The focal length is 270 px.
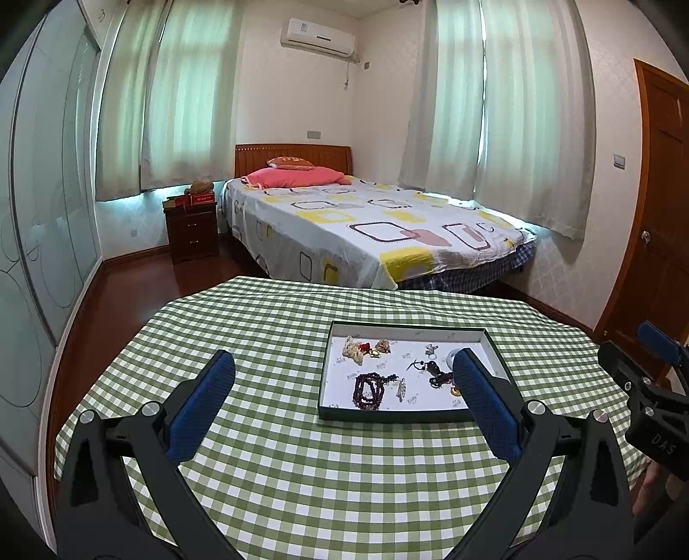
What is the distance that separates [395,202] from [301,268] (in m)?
0.862

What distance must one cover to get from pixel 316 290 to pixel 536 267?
1643 millimetres

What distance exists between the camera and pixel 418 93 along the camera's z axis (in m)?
1.821

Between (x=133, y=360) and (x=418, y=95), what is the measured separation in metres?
2.489

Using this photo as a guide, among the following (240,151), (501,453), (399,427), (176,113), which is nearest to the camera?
(501,453)

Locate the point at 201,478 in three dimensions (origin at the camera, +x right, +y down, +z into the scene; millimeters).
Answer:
(-182, 254, 227)

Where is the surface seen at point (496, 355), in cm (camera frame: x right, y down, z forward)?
(29.4, 15.0, 44.2)

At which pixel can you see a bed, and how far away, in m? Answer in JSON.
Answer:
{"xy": [366, 228], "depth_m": 0.986}

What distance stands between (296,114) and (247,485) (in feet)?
9.633

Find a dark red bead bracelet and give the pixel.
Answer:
(368, 390)

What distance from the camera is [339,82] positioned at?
2.445 meters

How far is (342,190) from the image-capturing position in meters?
2.002

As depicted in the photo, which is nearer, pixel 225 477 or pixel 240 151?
pixel 225 477

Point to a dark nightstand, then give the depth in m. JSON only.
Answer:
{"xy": [192, 231], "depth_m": 1.900}

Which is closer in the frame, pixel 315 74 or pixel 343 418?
pixel 343 418

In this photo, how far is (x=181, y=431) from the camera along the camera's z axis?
0.206 ft

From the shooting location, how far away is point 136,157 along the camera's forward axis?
4.974 feet

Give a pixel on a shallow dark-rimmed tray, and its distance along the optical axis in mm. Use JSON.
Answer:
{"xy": [390, 416], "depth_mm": 332}

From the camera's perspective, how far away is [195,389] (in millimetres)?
79

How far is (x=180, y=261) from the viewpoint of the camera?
193.0cm

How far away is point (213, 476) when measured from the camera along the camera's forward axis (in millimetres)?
234
